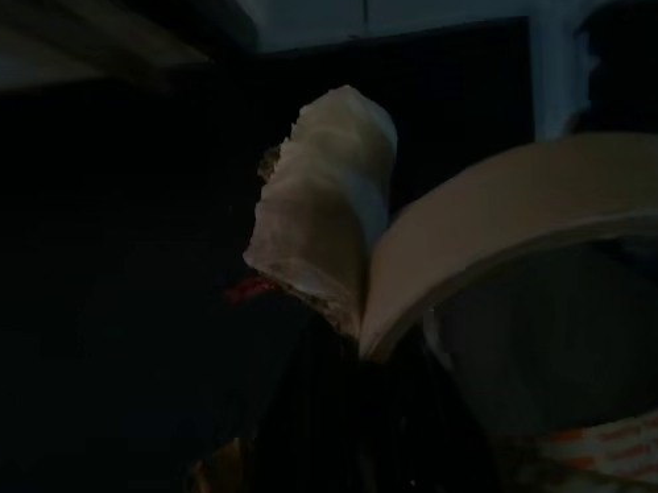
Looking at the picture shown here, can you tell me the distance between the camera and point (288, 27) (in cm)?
57.9

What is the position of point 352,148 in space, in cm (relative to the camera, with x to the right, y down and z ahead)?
(0.5, -2.0, 10.9)

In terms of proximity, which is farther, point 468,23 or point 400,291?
point 468,23

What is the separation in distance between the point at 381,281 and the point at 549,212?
26 millimetres

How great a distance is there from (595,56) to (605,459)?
0.567 m

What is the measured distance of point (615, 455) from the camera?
12.5cm

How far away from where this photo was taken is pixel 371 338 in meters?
0.079

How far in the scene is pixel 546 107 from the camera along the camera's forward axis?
0.595m

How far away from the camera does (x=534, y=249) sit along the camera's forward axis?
2.78 inches

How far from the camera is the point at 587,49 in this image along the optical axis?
1.909ft

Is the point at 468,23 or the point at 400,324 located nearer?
the point at 400,324

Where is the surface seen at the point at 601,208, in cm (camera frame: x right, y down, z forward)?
(3.5, -0.5, 7.0)

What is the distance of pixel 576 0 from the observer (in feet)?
1.868

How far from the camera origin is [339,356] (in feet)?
0.251

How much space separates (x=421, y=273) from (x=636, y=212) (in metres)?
0.027

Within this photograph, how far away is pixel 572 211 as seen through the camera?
7.0 centimetres

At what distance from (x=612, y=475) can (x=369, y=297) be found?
0.082 m

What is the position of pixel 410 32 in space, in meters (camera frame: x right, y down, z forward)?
(0.087, -0.230, 0.578)

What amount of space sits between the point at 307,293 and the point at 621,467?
90 millimetres

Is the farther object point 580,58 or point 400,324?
point 580,58
